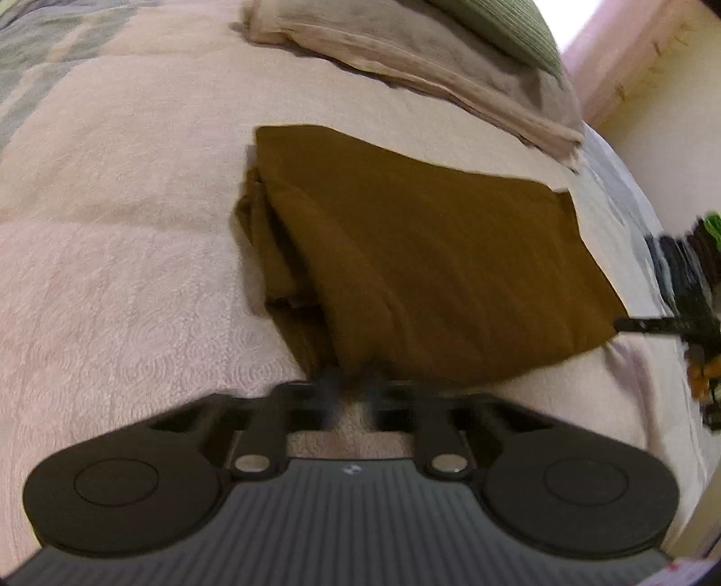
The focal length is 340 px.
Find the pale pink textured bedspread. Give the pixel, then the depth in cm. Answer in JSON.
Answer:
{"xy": [126, 280], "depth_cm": 15.2}

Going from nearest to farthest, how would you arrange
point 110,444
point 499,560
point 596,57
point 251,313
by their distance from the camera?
1. point 499,560
2. point 110,444
3. point 251,313
4. point 596,57

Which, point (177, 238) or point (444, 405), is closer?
point (444, 405)

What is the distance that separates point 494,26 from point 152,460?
25.96 inches

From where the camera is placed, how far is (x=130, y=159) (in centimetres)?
19.0

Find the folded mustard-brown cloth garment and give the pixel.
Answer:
[418, 261]

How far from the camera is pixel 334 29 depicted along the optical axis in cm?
36.6

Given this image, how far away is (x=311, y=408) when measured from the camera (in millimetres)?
93

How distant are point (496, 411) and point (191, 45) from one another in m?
0.469

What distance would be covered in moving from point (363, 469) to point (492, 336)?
15.9cm

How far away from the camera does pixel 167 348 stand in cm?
14.6

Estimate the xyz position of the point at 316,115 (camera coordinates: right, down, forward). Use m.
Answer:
(-0.036, -0.178, 0.290)

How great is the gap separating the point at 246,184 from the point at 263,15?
0.339 meters

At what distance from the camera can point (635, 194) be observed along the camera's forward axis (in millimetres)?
830

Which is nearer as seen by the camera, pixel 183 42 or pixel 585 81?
pixel 183 42

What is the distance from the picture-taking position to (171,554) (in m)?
0.037

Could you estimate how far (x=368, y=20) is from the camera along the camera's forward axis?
36.7 centimetres

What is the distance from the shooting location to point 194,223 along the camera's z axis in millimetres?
186

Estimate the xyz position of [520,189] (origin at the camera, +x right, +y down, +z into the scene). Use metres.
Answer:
(0.196, -0.130, 0.349)
